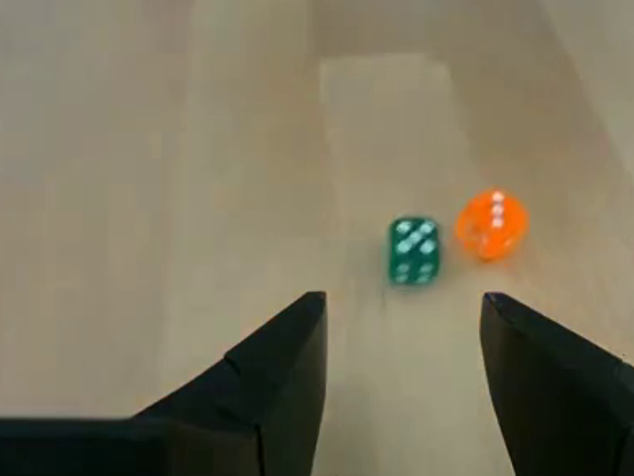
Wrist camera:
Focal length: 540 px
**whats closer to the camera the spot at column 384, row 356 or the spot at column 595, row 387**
the spot at column 595, row 387

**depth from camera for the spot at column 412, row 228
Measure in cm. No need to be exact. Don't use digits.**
fourteen centimetres

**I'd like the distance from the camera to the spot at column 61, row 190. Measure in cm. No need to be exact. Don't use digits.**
seventeen centimetres

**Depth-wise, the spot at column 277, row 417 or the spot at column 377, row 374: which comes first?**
the spot at column 277, row 417

